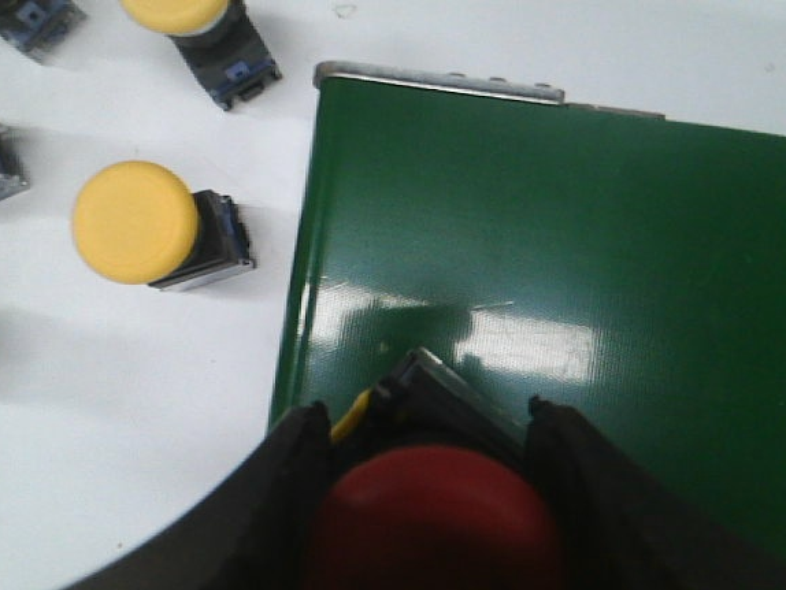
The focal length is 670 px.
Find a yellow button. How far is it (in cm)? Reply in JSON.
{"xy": [137, 219], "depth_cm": 20.7}
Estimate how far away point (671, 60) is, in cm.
28.7
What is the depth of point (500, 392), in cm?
21.1
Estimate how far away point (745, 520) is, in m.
0.21
